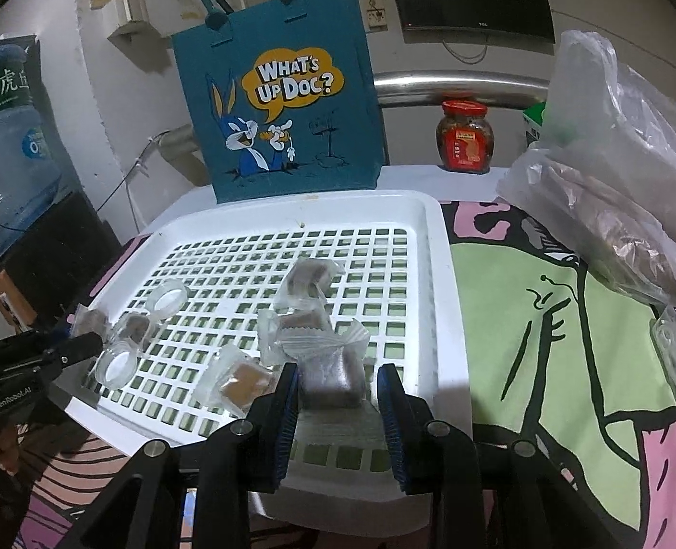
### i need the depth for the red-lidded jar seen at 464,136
roughly 347 mm

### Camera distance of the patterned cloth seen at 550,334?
roughly 154 mm

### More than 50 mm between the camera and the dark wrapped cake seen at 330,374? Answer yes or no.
yes

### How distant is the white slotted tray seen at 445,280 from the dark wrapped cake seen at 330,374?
roughly 87 mm

